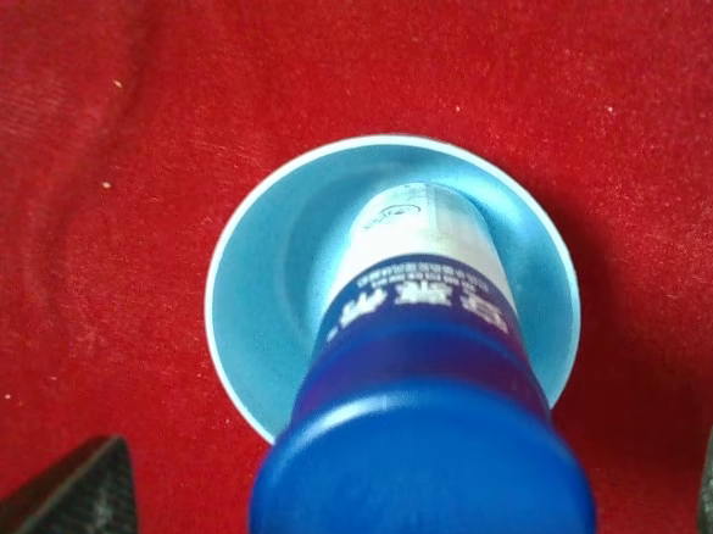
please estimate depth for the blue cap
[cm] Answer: About 10.0 cm.
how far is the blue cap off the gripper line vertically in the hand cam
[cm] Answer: 1.3 cm up.
